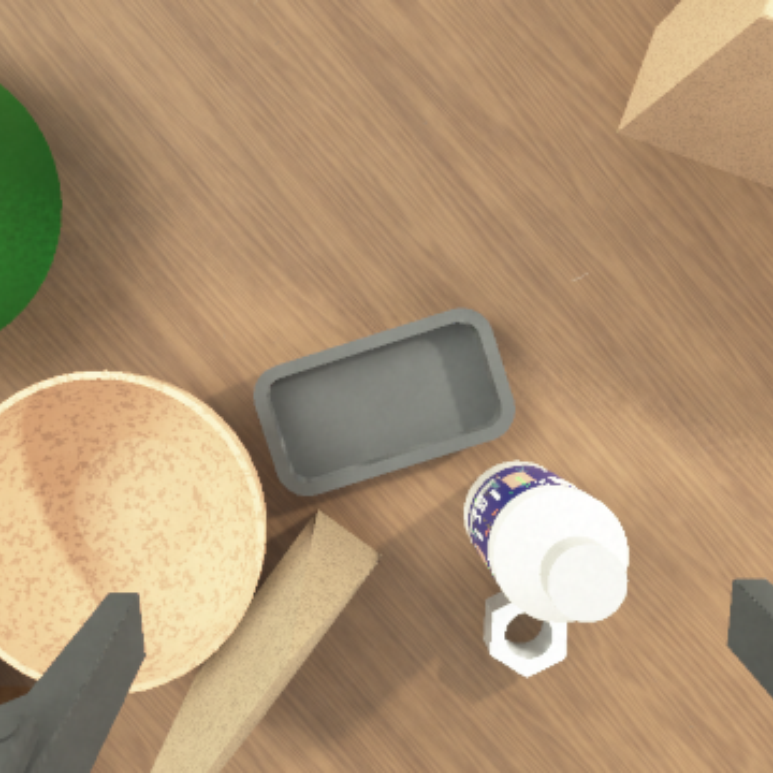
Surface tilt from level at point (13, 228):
90°
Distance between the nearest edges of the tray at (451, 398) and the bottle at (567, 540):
2 cm
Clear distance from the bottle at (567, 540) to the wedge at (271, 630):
5 cm
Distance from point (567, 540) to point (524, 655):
13 cm
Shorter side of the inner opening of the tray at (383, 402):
6 cm
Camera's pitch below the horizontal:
86°
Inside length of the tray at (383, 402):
11 cm
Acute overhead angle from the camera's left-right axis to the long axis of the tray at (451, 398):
17°
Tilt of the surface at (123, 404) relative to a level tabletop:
49°
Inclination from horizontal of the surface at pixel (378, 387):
0°
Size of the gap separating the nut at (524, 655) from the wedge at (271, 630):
6 cm
